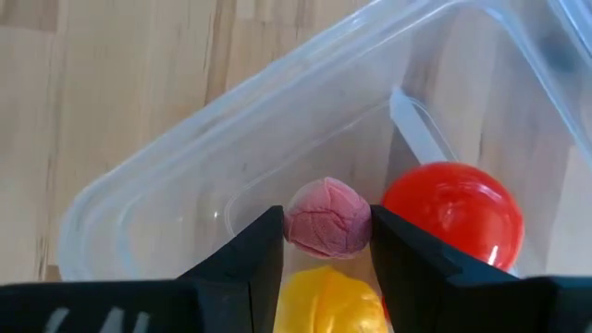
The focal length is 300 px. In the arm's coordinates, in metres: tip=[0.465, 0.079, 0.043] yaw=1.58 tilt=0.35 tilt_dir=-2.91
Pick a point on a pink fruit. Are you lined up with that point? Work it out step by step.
Pink fruit: at (326, 219)
Going straight down, the gripper lands at: (329, 218)
Gap right in the picture: about -0.001 m
Gap up in the picture: about 0.002 m
Picture right, in the arm's axes = (cos(yaw), sin(yaw)) = (cos(1.58), sin(1.58)) = (-0.009, 1.000)
Picture up, in the arm's axes = (-sin(yaw), cos(yaw)) = (-1.000, -0.009)
Move = gap right * picture right + gap up * picture up = -0.001 * (-0.009, 1.000) + 0.002 * (-1.000, -0.009) = (-0.002, -0.001) m
Target = tip + move = (0.465, 0.079) + (-0.002, -0.001) = (0.463, 0.078) m
Distance to move = sqrt((-0.002)^2 + (-0.001)^2) = 0.002 m
Lined up (within 0.02 m)? 0.002 < 0.02, so yes
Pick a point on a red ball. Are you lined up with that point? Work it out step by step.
Red ball: at (454, 215)
Going straight down, the gripper lands at: (329, 218)
Gap right in the picture: about 0.045 m
Gap up in the picture: about 0.002 m
Picture right, in the arm's axes = (cos(yaw), sin(yaw)) = (cos(1.58), sin(1.58)) = (-0.009, 1.000)
Picture up, in the arm's axes = (-sin(yaw), cos(yaw)) = (-1.000, -0.009)
Move = gap right * picture right + gap up * picture up = 0.045 * (-0.009, 1.000) + 0.002 * (-1.000, -0.009) = (-0.002, 0.045) m
Target = tip + move = (0.465, 0.079) + (-0.002, 0.045) = (0.463, 0.124) m
Distance to move = sqrt((-0.002)^2 + 0.045^2) = 0.045 m
Lined up (within 0.02 m)? 0.045 >= 0.02, so no
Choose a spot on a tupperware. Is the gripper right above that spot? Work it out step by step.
Tupperware: at (185, 176)
Going straight down, the gripper lands at: (329, 218)
Gap right in the picture: about -0.072 m
Gap up in the picture: about 0.014 m
Picture right, in the arm's axes = (cos(yaw), sin(yaw)) = (cos(1.58), sin(1.58)) = (-0.009, 1.000)
Picture up, in the arm's axes = (-sin(yaw), cos(yaw)) = (-1.000, -0.009)
Move = gap right * picture right + gap up * picture up = -0.072 * (-0.009, 1.000) + 0.014 * (-1.000, -0.009) = (-0.013, -0.072) m
Target = tip + move = (0.465, 0.079) + (-0.013, -0.072) = (0.452, 0.007) m
Distance to move = sqrt((-0.013)^2 + (-0.072)^2) = 0.073 m
Lined up (within 0.02 m)? 0.073 >= 0.02, so no
